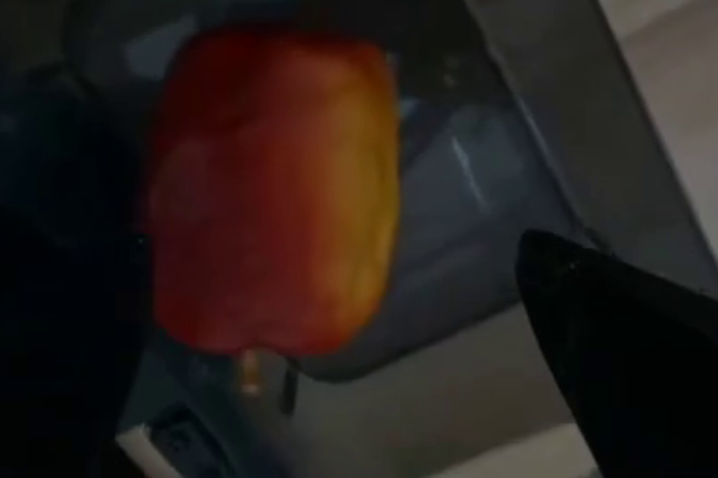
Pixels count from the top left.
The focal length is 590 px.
Input: Camera view: the red apple at pixel (273, 190) left or right of the gripper?
Output: left
Input: What's the z-distance of the red apple at pixel (273, 190) from the camera (centimeters)? Leave out the unit.
Output: 14.0
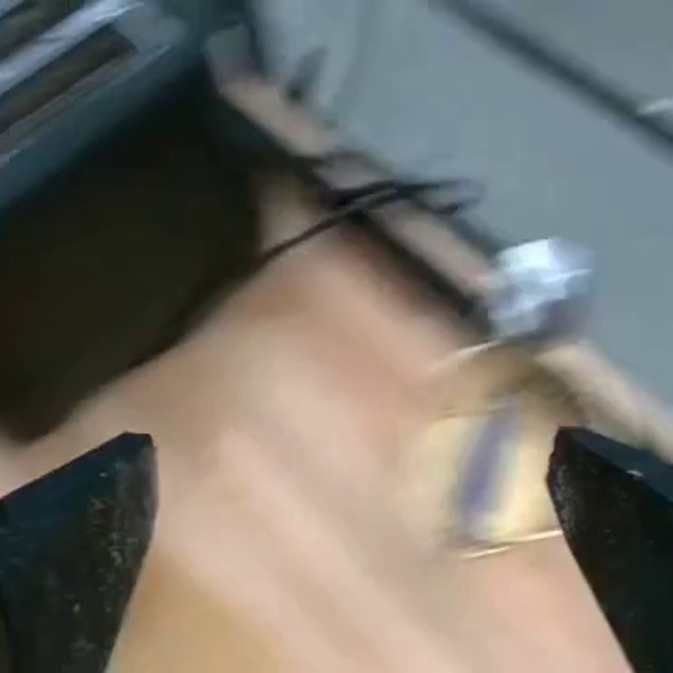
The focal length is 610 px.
Input: Camera view: the metal spoon at pixel (533, 290) left or right of the gripper?
Output: right
Input: What's the z-distance of the metal spoon at pixel (533, 290) from the camera (centimeters)? Leave out the unit.
Output: 23.4
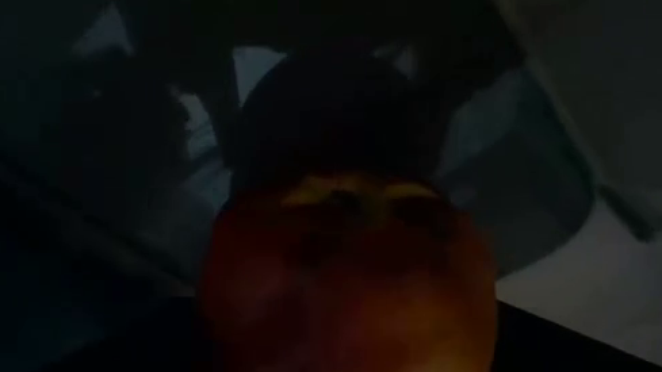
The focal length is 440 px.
Input: What's the z-distance of the apple at pixel (347, 330) from the camera (centimeters)? Leave out the unit.
Output: 7.4
